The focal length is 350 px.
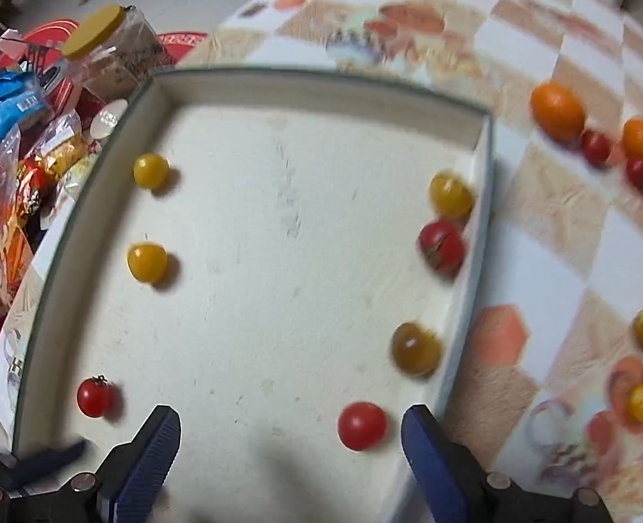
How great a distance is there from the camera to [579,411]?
13.4cm

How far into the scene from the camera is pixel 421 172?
17.8 cm

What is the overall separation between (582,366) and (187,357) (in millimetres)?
210

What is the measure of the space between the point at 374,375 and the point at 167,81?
0.218m

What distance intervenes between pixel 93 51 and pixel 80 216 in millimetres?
352

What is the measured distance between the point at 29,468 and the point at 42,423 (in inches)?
2.67

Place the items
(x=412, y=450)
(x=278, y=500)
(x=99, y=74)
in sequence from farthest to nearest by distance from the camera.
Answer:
(x=99, y=74) → (x=278, y=500) → (x=412, y=450)

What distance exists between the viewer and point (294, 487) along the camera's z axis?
138 mm

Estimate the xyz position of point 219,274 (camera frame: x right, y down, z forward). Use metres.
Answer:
(-0.052, 0.006, 0.173)

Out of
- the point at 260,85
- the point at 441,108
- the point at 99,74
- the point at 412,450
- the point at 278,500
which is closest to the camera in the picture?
the point at 412,450

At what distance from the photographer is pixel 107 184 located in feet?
0.607

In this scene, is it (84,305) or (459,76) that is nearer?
(84,305)

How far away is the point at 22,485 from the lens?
9.0 cm

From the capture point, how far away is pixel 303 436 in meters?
0.145

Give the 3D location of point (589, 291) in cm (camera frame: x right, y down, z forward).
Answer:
(15.0, 0.9, 15.2)

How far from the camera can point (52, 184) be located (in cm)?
38.0

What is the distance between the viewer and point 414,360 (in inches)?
5.37

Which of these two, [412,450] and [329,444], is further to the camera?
[329,444]

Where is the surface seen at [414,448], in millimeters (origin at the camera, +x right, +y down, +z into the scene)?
(31, 58, 96)

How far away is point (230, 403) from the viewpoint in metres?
0.153

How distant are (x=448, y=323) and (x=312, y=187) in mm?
96

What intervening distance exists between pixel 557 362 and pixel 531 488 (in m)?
0.067

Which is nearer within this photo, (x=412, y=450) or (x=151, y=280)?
(x=412, y=450)
